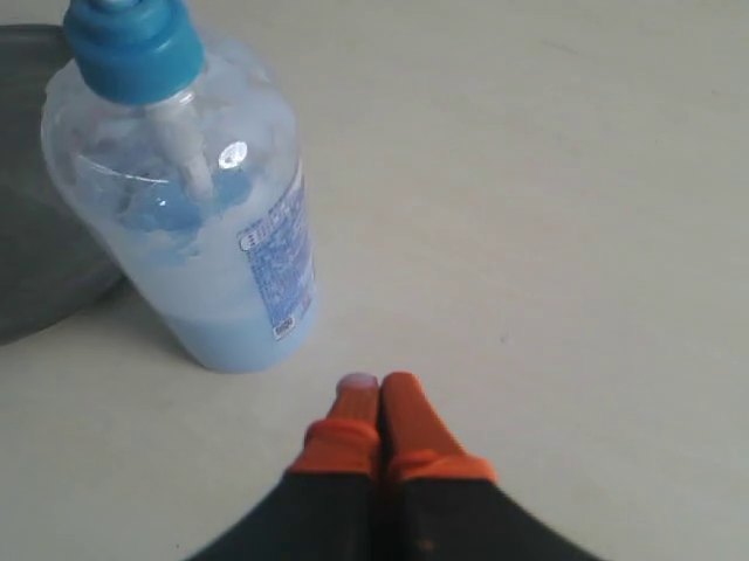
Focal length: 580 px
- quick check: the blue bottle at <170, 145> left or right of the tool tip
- My answer: left.
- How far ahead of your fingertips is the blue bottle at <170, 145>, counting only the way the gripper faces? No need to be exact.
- I'd say 3 in.
